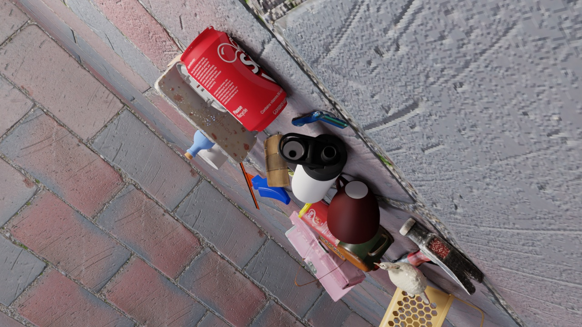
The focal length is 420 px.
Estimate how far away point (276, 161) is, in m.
0.80
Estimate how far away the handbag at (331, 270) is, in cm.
97.7
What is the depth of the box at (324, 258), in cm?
107.1
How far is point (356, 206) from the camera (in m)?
0.63
